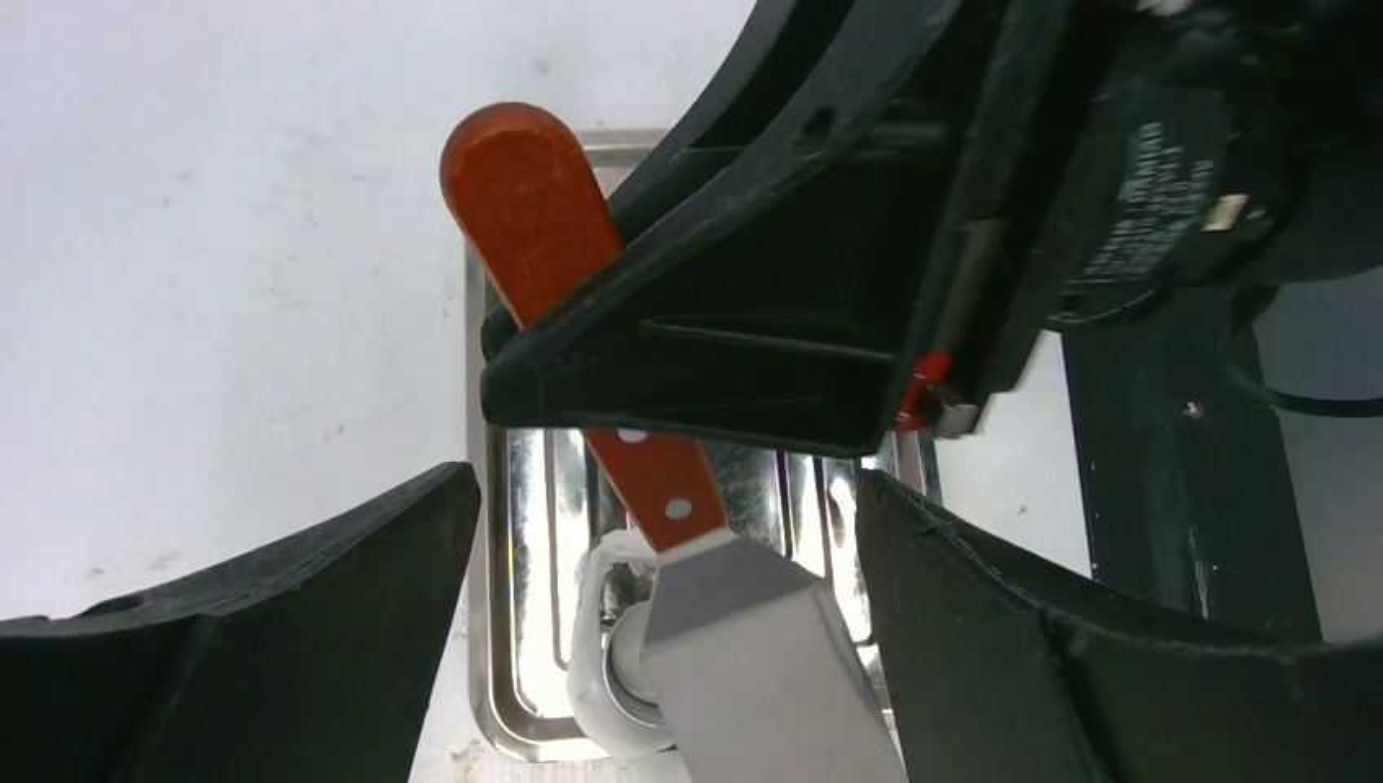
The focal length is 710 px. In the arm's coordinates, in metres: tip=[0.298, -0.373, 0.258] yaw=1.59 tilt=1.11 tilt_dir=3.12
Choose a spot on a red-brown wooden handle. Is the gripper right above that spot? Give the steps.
Red-brown wooden handle: pixel (530, 211)
Going straight down, the gripper lands at: (660, 489)
Error right in the picture ≈ -0.025 m
Error up in the picture ≈ 0.044 m
Picture right, in the arm's axes = (cos(yaw), sin(yaw)) = (cos(1.59), sin(1.59)) = (-0.019, 1.000)
Picture up, in the arm's axes = (-sin(yaw), cos(yaw)) = (-1.000, -0.019)
Move = error right * picture right + error up * picture up = -0.025 * (-0.019, 1.000) + 0.044 * (-1.000, -0.019) = (-0.044, -0.026) m
Target = tip + move = (0.298, -0.373) + (-0.044, -0.026) = (0.254, -0.399) m
Length of the move = sqrt((-0.044)^2 + (-0.026)^2) = 0.051 m
Lined up (within 0.02 m)? 0.051 >= 0.02, so no
